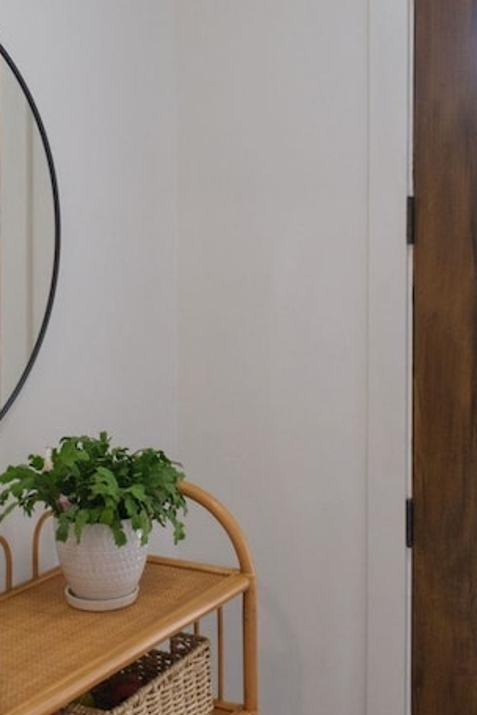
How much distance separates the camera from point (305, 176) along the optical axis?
7.80 ft

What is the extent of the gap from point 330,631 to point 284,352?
0.59m

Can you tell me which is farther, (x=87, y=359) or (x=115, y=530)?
(x=87, y=359)

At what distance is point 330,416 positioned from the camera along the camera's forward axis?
2.37 meters

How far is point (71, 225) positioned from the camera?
2205mm

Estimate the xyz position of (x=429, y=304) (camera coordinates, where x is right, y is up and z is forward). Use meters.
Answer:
(0.36, 0.10, 2.23)

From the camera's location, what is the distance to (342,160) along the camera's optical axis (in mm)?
2328

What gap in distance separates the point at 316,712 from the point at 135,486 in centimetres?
93

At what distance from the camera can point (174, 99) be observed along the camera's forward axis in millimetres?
2533

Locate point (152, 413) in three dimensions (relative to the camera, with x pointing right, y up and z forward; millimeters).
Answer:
(-186, -121, 2489)

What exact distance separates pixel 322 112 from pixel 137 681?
1184mm

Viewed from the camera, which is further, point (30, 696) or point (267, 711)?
point (267, 711)

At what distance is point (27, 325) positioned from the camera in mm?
2007

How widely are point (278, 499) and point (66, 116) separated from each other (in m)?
0.90

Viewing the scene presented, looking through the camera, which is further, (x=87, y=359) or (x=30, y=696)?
(x=87, y=359)

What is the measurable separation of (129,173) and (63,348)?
1.38 ft

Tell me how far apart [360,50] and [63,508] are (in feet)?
3.67

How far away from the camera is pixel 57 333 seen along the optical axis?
2176 millimetres

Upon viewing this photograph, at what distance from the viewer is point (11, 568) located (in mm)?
2031

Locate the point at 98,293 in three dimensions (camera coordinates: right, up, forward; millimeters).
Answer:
(-281, 127, 2295)

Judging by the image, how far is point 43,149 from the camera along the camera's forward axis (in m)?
2.05
